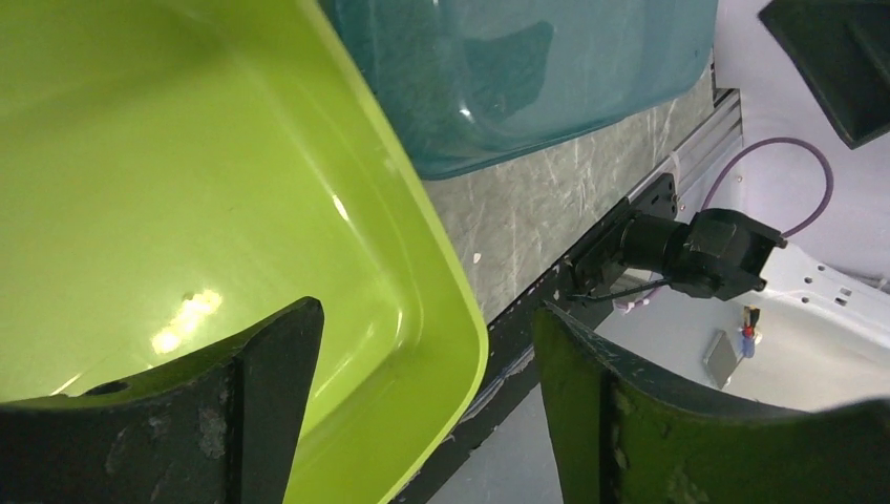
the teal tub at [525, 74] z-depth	11.4 inches
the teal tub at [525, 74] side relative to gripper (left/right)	right
